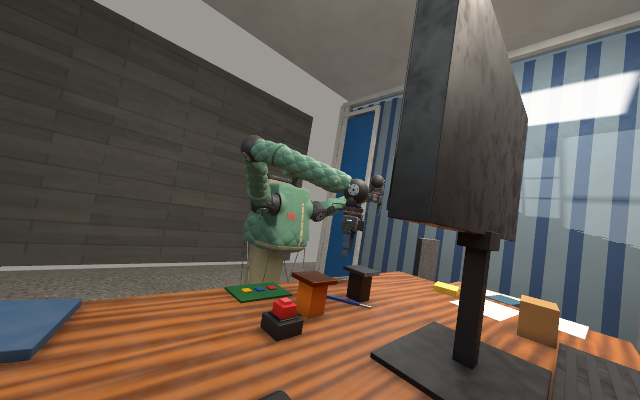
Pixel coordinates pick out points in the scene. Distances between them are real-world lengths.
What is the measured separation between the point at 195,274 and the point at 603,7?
4.733 meters

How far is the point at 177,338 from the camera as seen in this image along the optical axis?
457mm

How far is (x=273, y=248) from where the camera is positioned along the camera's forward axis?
153.7cm

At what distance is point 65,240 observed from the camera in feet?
8.731

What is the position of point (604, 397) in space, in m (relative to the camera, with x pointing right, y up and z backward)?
(0.540, -0.375, -0.451)

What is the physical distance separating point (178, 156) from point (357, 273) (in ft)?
11.237

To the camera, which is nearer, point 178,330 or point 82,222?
point 178,330

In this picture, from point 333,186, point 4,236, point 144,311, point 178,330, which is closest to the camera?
point 178,330

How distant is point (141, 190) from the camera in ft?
10.157

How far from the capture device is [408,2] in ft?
6.893

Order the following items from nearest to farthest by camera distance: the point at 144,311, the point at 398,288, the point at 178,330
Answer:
the point at 178,330 → the point at 144,311 → the point at 398,288

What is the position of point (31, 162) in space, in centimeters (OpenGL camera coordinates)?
(-298.9, 38.8, -246.0)

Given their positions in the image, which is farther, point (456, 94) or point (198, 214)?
point (198, 214)

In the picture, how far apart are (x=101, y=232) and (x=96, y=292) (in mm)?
1034

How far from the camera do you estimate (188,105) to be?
3399 mm

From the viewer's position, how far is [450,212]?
34.4 cm

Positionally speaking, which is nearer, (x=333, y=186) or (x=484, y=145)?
(x=484, y=145)

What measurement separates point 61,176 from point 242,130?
2.244 m

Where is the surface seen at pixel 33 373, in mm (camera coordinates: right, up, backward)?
(-395, -239, -328)

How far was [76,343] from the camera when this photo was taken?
40.0cm

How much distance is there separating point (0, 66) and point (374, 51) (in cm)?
377.6

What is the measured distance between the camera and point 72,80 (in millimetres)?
2618

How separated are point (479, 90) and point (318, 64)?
3231 mm
